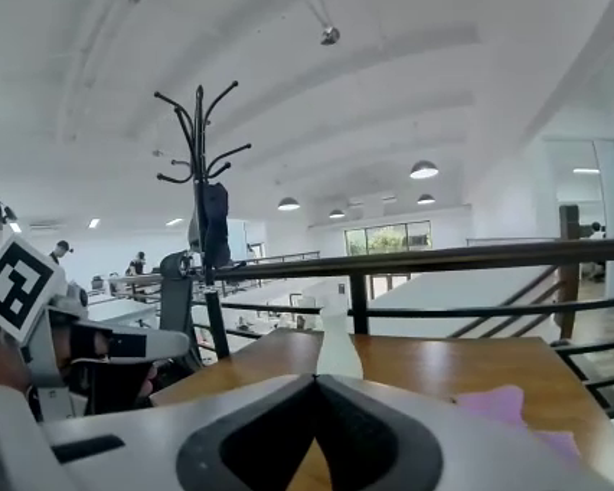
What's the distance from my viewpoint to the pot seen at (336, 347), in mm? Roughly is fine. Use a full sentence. The camera sees the pot seen at (336, 347) at a depth of 410 mm.
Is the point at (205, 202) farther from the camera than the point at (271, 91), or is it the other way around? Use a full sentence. Comparing the point at (205, 202) with the point at (271, 91), the object at greater depth is the point at (271, 91).
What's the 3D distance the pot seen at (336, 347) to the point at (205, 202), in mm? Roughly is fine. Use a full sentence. Measured in 3D, the distance from the pot seen at (336, 347) to the point at (205, 202) is 586 mm.
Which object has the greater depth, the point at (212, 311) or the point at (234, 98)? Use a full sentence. Of the two, the point at (212, 311) and the point at (234, 98), the farther is the point at (234, 98).
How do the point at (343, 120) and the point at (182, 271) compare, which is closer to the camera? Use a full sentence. Between the point at (343, 120) and the point at (182, 271), the one more in the foreground is the point at (182, 271).
